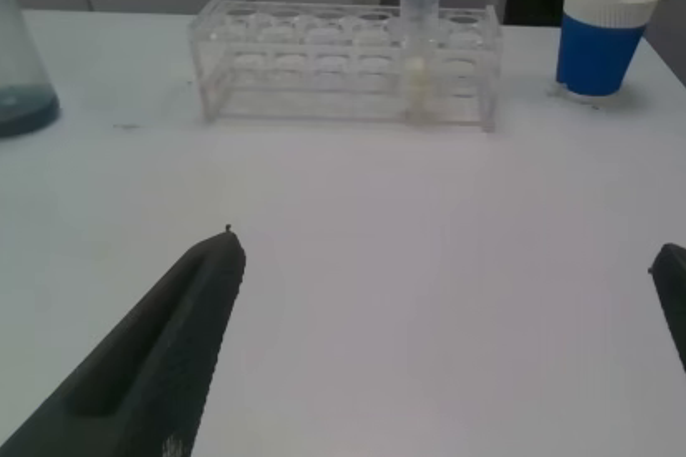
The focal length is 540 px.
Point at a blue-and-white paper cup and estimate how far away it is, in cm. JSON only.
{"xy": [603, 19], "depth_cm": 43.1}
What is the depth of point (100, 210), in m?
0.356
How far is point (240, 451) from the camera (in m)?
0.240
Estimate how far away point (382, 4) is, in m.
1.039
